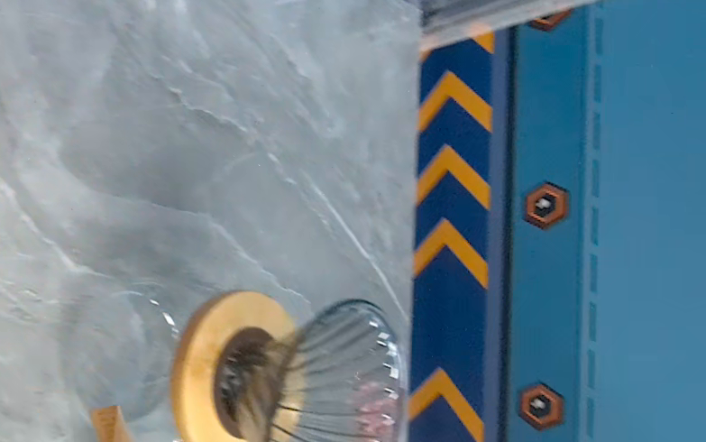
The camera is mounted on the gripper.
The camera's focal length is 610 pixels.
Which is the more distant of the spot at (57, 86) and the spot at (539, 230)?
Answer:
My answer is the spot at (539, 230).
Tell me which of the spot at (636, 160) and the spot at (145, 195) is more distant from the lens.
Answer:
The spot at (636, 160) is further away.
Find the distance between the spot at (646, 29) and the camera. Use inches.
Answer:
That's 28.4 inches.
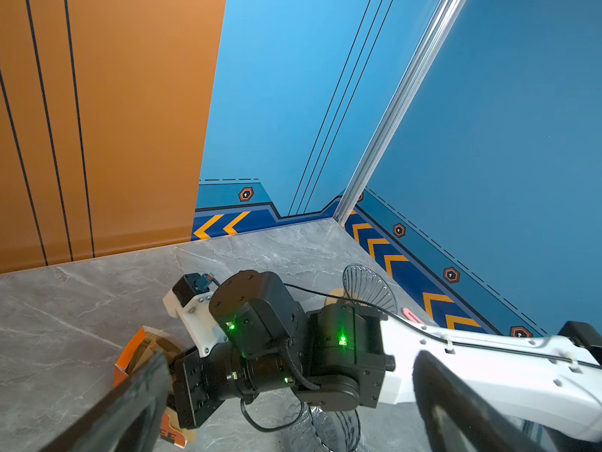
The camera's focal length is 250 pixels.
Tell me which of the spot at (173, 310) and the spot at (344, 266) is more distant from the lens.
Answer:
The spot at (344, 266) is further away.
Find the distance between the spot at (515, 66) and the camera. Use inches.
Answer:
That's 24.5 inches.
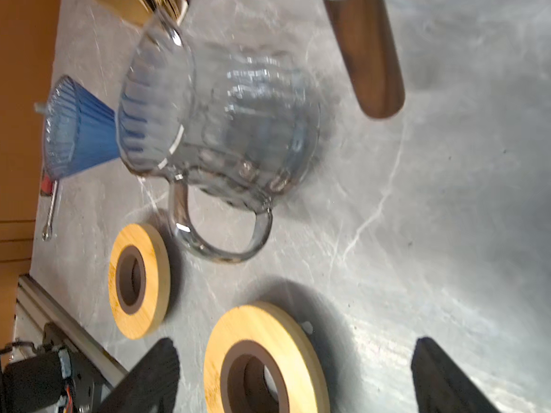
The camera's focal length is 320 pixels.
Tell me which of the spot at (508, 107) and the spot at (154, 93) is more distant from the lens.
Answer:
The spot at (154, 93) is further away.
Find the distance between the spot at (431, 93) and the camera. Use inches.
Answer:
That's 6.3 inches.
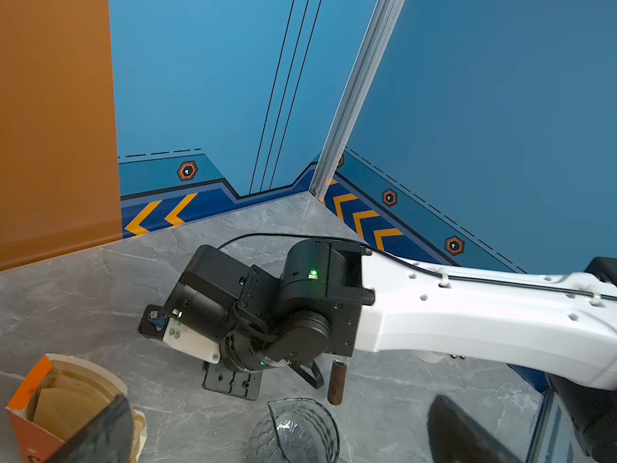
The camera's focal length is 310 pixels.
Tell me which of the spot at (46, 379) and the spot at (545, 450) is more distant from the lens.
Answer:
The spot at (545, 450) is further away.
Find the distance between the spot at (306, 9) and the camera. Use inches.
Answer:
That's 24.0 inches.
